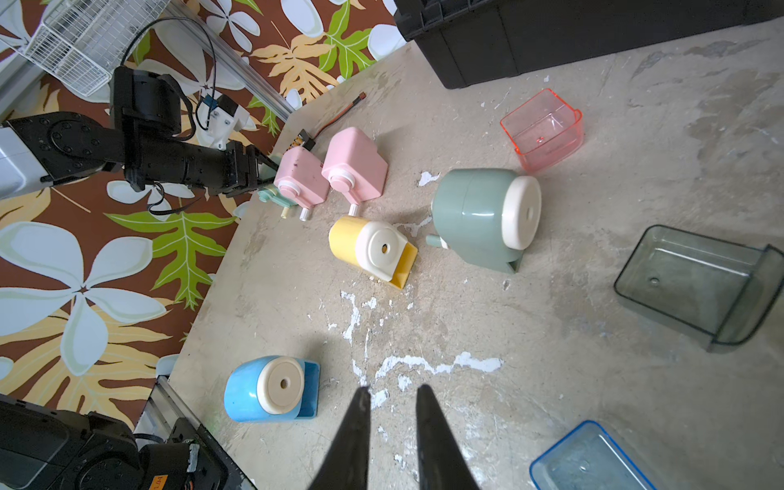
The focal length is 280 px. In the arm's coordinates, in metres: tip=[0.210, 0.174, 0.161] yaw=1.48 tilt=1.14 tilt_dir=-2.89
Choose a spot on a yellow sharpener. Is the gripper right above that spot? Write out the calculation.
Yellow sharpener: at (368, 243)
Where the gripper would land: (517, 418)
Offset right in the picture ≈ -0.077 m
Offset up in the picture ≈ 0.125 m
Picture right, in the arm's axes = (cos(yaw), sin(yaw)) = (cos(1.48), sin(1.48)) = (0.091, 0.996)
Picture up, in the arm's axes = (-sin(yaw), cos(yaw)) = (-0.996, 0.091)
Move = offset right × picture right + offset up × picture up = -0.077 × (0.091, 0.996) + 0.125 × (-0.996, 0.091) = (-0.132, -0.065) m
Target = tip + move = (0.210, 0.174) + (-0.132, -0.065) = (0.078, 0.109) m
Length of the move = √((-0.132)² + (-0.065)²) = 0.147 m
Lined up (within 0.02 m)? 0.147 ≥ 0.02, so no
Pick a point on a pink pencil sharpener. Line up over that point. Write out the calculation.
Pink pencil sharpener: at (355, 169)
Where the gripper would land: (517, 418)
Offset right in the picture ≈ -0.123 m
Offset up in the picture ≈ 0.258 m
Picture right, in the arm's axes = (cos(yaw), sin(yaw)) = (cos(1.48), sin(1.48)) = (0.091, 0.996)
Picture up, in the arm's axes = (-sin(yaw), cos(yaw)) = (-0.996, 0.091)
Move = offset right × picture right + offset up × picture up = -0.123 × (0.091, 0.996) + 0.258 × (-0.996, 0.091) = (-0.268, -0.099) m
Target = tip + move = (0.210, 0.174) + (-0.268, -0.099) = (-0.058, 0.075) m
Length of the move = √((-0.268)² + (-0.099)²) = 0.286 m
Already lined up (within 0.02 m)? 0.286 ≥ 0.02, so no
